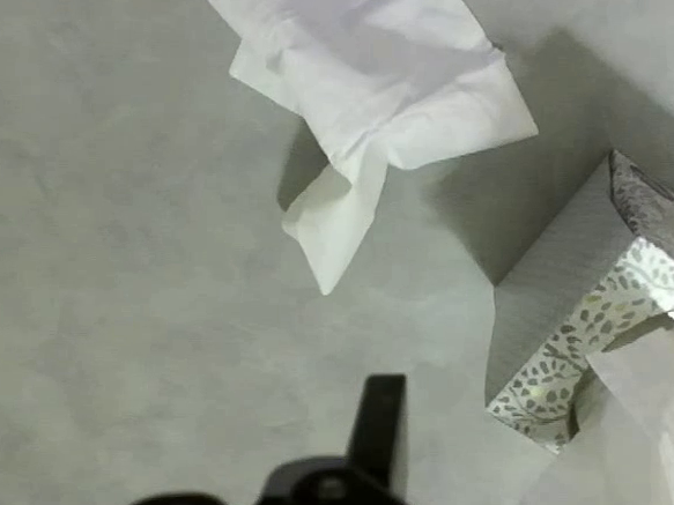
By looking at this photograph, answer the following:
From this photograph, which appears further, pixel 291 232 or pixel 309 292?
pixel 309 292

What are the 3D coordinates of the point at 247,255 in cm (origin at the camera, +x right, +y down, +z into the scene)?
(-5.3, 0.3, 53.5)

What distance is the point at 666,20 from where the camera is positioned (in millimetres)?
424

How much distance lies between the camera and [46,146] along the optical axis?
1.766ft

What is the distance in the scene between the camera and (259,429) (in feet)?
1.924

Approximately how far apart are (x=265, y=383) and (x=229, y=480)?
0.089 meters

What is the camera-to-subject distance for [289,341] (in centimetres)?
55.3

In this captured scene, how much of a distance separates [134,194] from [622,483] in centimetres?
34.7

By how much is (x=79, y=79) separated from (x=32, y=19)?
0.037m

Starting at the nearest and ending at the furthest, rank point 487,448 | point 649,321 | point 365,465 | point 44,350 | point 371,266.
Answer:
point 365,465, point 649,321, point 371,266, point 487,448, point 44,350

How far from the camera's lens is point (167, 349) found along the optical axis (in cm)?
57.7

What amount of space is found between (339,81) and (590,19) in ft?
0.457

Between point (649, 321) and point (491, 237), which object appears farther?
point (491, 237)

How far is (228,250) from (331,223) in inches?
4.33

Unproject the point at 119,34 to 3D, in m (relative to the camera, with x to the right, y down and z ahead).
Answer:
(-0.115, -0.118, 0.500)

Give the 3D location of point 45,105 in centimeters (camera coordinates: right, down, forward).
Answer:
(-16.3, -8.2, 52.8)

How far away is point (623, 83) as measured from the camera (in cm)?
44.1

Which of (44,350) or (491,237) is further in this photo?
(44,350)

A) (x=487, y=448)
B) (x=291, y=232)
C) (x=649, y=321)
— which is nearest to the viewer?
(x=649, y=321)

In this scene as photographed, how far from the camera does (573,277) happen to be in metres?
0.377

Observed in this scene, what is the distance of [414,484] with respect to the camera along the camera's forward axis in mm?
578

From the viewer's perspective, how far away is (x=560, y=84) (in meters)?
0.450

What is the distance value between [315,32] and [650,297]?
197 mm
